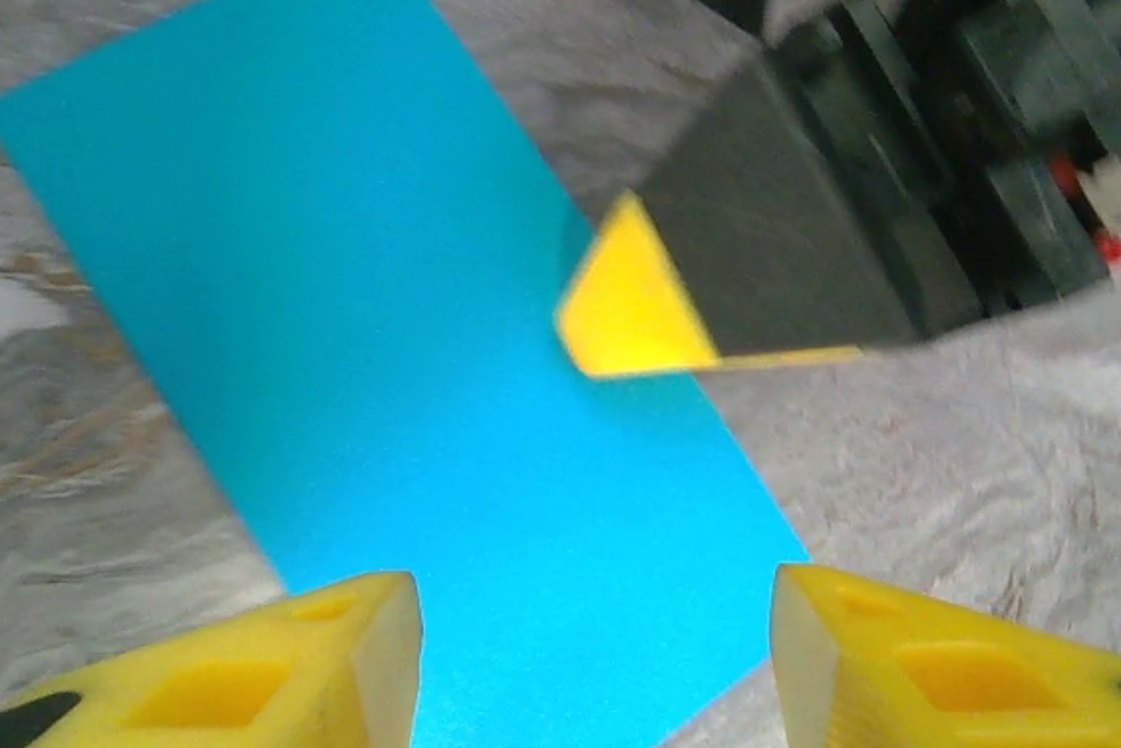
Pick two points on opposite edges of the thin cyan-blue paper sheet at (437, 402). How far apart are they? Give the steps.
True span ≈ 21.2 cm
Endpoints: (179, 12), (660, 740)
Apparent span = √((660 - 179)² + (740 - 12)²) = 873 px
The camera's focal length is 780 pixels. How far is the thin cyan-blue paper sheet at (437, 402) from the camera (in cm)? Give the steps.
Distance from the camera = focal length × true span / apparent span = 780 × 21.2 / 873 = 18.9 cm
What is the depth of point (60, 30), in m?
0.179
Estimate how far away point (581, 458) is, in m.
0.197
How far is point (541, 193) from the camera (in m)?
0.212
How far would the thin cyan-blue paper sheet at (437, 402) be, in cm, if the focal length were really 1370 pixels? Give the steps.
Distance from the camera = focal length × true span / apparent span = 1370 × 21.2 / 873 = 33.3 cm
